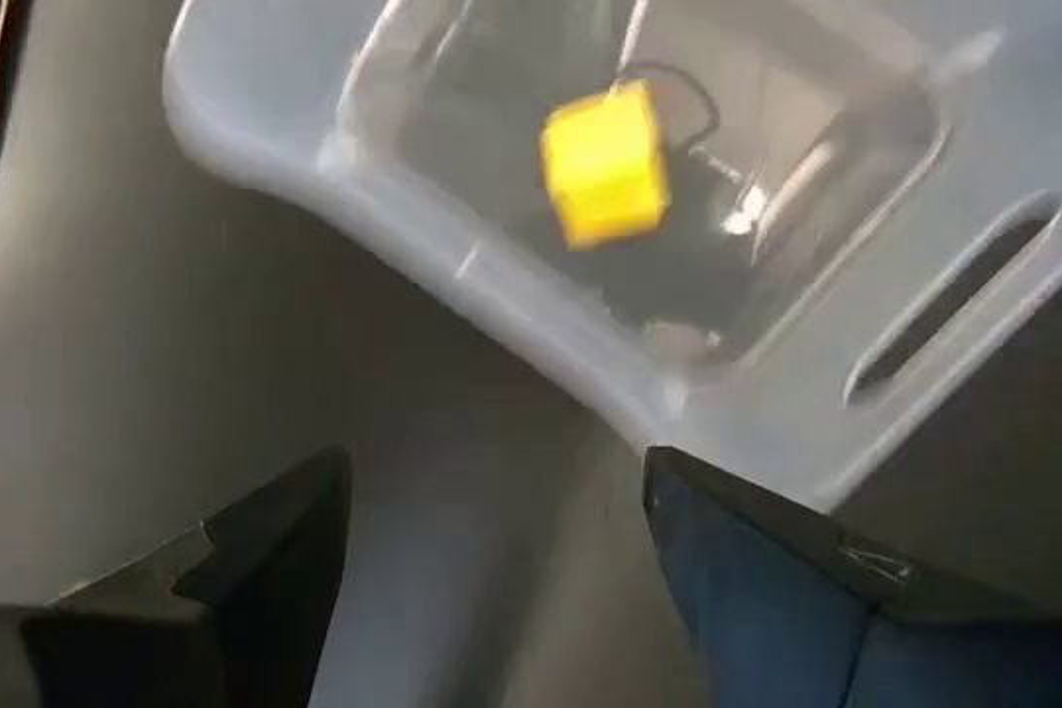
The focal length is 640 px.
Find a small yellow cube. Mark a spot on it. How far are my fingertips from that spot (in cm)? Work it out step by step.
Where the fingertips would meet: at (501, 472), depth ≈ 11.0 cm
Small yellow cube: at (604, 162), depth ≈ 19.6 cm
Ahead = object depth - fingertip depth = 19.6 - 11.0 = 8.6 cm
Right of the fingertips ≈ 4.0 cm
Down from the fingertips ≈ -8.0 cm
Total distance = √(ahead² + right² + down²) = √(8.6² + 4.0² + (-8.0)²) = 12.4 cm
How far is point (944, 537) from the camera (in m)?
0.210
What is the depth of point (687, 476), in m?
0.092
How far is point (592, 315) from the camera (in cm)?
21.9
